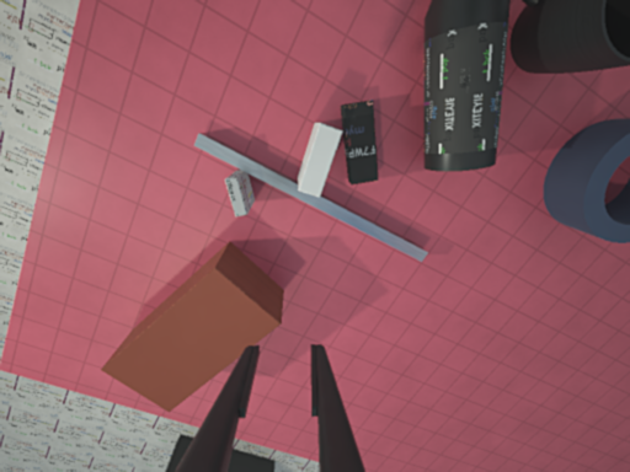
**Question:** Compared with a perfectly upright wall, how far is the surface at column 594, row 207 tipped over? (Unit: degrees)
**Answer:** around 90 degrees

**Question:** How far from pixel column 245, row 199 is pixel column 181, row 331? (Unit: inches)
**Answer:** around 6 in

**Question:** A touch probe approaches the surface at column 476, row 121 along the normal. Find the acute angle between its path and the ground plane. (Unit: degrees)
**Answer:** around 86 degrees

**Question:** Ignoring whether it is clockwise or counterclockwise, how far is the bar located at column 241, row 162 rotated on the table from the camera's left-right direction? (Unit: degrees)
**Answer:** around 28 degrees

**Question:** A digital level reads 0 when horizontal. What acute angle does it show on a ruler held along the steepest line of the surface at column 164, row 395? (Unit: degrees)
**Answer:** around 0 degrees

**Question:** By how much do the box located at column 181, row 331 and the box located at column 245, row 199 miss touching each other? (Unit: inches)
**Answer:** around 2 in

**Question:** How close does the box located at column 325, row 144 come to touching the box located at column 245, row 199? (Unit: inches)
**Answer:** around 2 in

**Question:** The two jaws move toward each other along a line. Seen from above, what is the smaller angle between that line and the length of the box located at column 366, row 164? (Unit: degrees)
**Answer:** around 82 degrees

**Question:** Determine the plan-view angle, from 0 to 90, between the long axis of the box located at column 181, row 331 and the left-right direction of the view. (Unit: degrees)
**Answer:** around 41 degrees

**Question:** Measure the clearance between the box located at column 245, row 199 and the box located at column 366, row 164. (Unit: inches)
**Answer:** around 4 in

